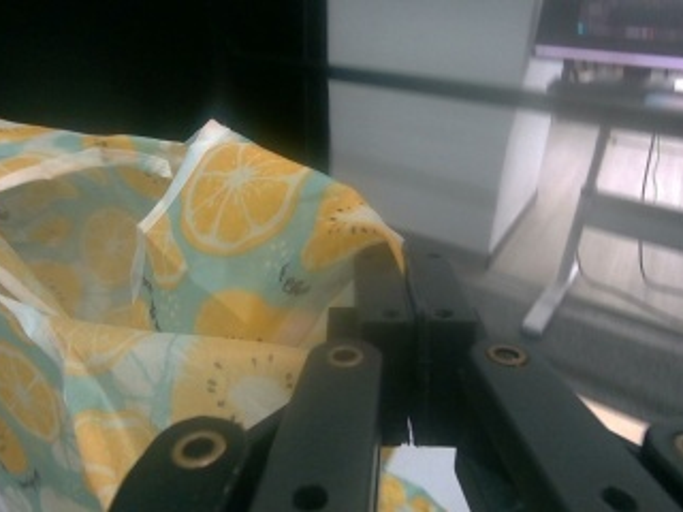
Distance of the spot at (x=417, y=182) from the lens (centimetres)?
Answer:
183.5 cm
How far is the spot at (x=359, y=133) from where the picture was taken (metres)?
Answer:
1.863 m
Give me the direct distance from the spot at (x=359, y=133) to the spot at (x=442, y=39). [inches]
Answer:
19.5 in
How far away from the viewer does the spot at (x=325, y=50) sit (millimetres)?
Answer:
1726 mm
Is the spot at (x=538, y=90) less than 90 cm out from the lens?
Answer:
no
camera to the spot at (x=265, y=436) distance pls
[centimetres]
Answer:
6.3 cm
